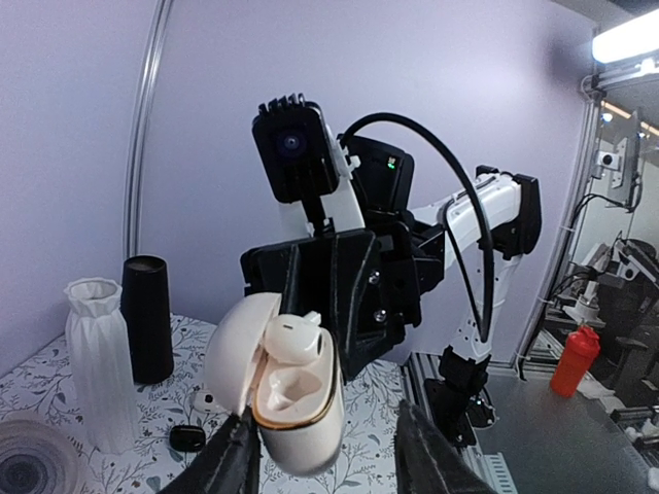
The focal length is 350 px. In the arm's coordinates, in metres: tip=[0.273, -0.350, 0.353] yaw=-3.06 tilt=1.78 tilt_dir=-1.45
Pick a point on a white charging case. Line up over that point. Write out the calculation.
White charging case: pixel (299, 412)
Spot straight below the gripper: (327, 420)
Offset right in the picture ≈ -0.009 m
Offset up in the picture ≈ -0.011 m (measured parallel to the ground, though from here the point appears above the landing spot)
Picture right, in the arm's axes = (cos(yaw), sin(yaw)) = (cos(-3.06), sin(-3.06)) = (-0.997, -0.082)
Picture up, in the arm's axes = (-sin(yaw), cos(yaw)) = (0.082, -0.997)
Move = offset right * picture right + offset up * picture up = -0.009 * (-0.997, -0.082) + (-0.011) * (0.082, -0.997) = (0.008, 0.012) m
Target = tip + move = (0.273, -0.350) + (0.008, 0.012) = (0.281, -0.338) m
Distance to move = sqrt(0.008^2 + 0.012^2) = 0.014 m
Lined up before the move (within 0.02 m)? 0.014 < 0.02, so yes
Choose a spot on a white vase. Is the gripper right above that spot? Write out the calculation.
White vase: pixel (97, 331)
Spot straight below the gripper: (327, 420)
Offset right in the picture ≈ -0.232 m
Offset up in the picture ≈ 0.212 m
Picture right, in the arm's axes = (cos(yaw), sin(yaw)) = (cos(-3.06), sin(-3.06)) = (-0.997, -0.082)
Picture up, in the arm's axes = (-sin(yaw), cos(yaw)) = (0.082, -0.997)
Move = offset right * picture right + offset up * picture up = -0.232 * (-0.997, -0.082) + 0.212 * (0.082, -0.997) = (0.249, -0.192) m
Target = tip + move = (0.273, -0.350) + (0.249, -0.192) = (0.522, -0.542) m
Distance to move = sqrt(0.249^2 + (-0.192)^2) = 0.314 m
Lined up (within 0.02 m)? 0.314 >= 0.02, so no
